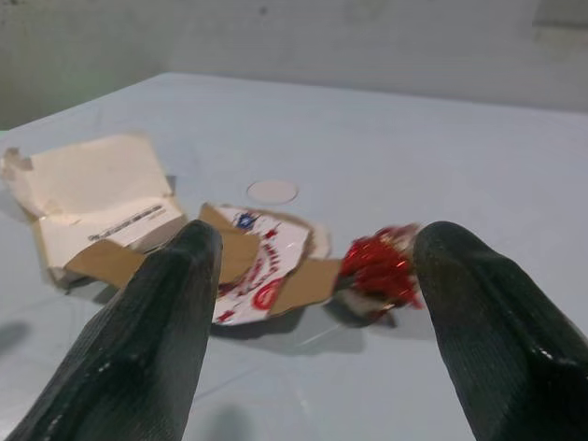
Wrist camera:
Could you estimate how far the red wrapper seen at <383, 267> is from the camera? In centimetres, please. 22.7 cm from the camera.
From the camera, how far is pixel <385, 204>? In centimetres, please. About 35.6 cm from the camera.
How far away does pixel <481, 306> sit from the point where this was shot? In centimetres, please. That's 7.0 cm.
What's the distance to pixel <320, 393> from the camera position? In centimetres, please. Close to 20.2 cm.
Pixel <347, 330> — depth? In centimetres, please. About 23.6 cm.
